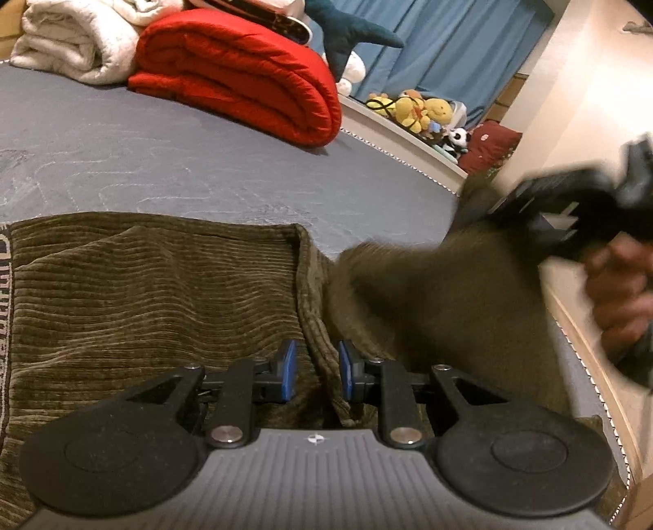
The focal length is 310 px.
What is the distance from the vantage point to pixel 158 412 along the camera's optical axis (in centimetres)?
6.3

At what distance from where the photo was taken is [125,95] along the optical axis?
52.9cm

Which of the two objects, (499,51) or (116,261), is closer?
(116,261)

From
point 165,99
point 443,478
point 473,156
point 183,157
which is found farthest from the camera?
point 473,156

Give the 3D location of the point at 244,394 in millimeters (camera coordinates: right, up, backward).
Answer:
(-20, -34, -78)

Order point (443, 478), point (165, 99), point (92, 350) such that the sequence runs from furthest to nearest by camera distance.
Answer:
point (165, 99), point (92, 350), point (443, 478)

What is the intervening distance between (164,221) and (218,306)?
0.098 metres

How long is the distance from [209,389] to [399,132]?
1400 millimetres

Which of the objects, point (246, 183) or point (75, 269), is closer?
point (75, 269)

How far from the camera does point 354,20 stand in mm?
650

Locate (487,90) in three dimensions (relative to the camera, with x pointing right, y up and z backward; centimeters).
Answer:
(119.9, 128.3, -161.0)

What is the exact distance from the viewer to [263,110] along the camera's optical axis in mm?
666

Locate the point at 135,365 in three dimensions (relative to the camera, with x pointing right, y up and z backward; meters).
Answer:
(-0.111, -0.057, -0.154)

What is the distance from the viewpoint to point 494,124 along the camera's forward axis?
1.305m

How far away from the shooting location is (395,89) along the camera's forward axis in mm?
1614

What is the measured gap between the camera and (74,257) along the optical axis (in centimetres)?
17.0

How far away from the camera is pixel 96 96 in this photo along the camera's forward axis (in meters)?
0.460

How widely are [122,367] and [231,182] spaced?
0.337m

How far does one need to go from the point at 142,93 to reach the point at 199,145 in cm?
34.2

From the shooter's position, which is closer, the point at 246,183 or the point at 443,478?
the point at 443,478

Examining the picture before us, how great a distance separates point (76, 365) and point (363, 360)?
16.0cm

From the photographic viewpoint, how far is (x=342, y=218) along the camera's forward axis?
51.3 cm

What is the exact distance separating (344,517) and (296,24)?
36.08 inches
